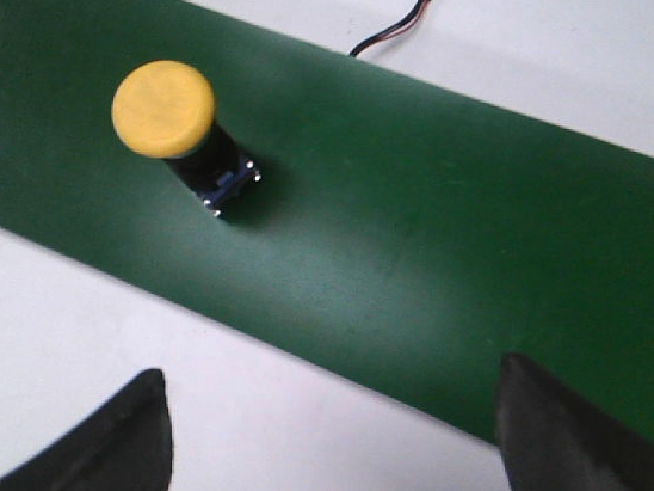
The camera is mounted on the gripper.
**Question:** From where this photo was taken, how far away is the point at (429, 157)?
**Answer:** 27.0 cm.

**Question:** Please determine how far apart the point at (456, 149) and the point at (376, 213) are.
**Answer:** 4.7 cm.

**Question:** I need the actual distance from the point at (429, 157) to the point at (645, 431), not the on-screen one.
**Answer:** 14.5 cm.

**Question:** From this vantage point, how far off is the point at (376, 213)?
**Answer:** 26.6 cm.

